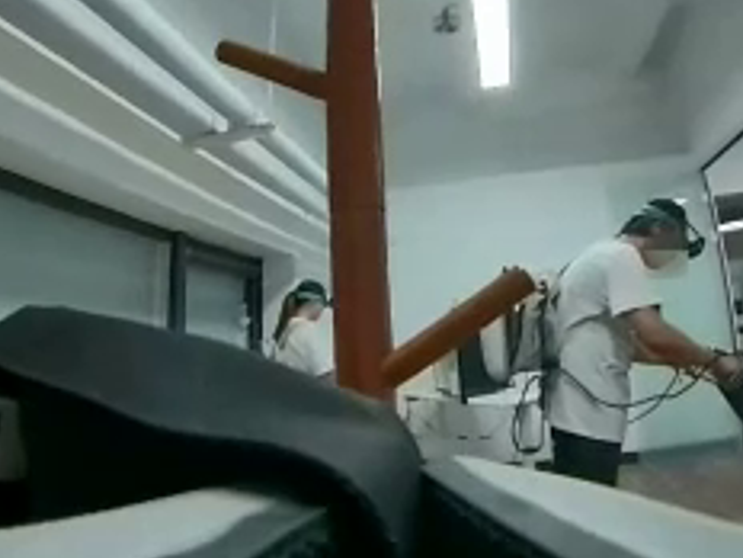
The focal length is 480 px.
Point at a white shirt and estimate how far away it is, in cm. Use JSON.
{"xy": [606, 283], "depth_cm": 159.6}
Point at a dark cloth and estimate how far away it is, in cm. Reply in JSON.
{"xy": [587, 460], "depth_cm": 151.4}
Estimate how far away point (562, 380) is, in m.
1.600
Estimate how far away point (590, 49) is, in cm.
391.5
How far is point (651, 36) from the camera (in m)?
3.737
